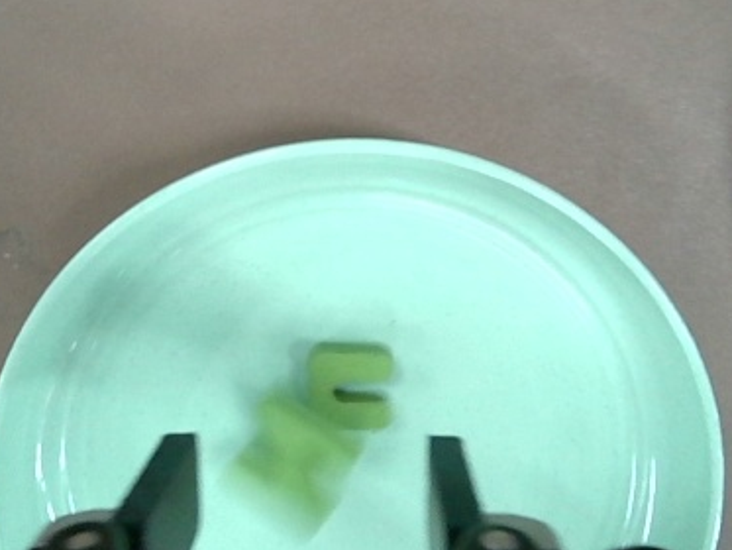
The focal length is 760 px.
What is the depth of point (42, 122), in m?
0.209
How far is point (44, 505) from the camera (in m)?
0.206
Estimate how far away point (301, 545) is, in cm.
21.9
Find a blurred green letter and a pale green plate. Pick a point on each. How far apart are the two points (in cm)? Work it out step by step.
Blurred green letter: at (293, 456), depth ≈ 21.1 cm
Pale green plate: at (568, 305), depth ≈ 20.5 cm
Offset in the image plane ≈ 8.6 cm
Depth offset = 21.1 - 20.5 = 0.6 cm
Straight-line distance = √(offset in the image plane² + depth offset²) = √(8.6² + 0.6²) = 8.6 cm
